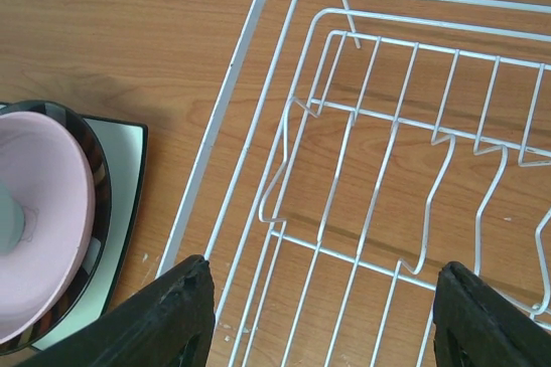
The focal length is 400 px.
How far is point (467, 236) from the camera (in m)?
0.286
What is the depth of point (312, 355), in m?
0.296
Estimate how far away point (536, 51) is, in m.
0.302
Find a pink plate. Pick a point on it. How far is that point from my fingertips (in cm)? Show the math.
Where the fingertips would meet: pixel (328, 273), depth ≈ 9.6 cm
Pink plate: pixel (45, 172), depth ≈ 35.8 cm
Ahead = object depth - fingertip depth = 35.8 - 9.6 = 26.2 cm
Right of the fingertips ≈ -25.5 cm
Down from the fingertips ≈ -0.3 cm
Distance = √(ahead² + right² + down²) = √(26.2² + (-25.5)² + (-0.3)²) = 36.6 cm
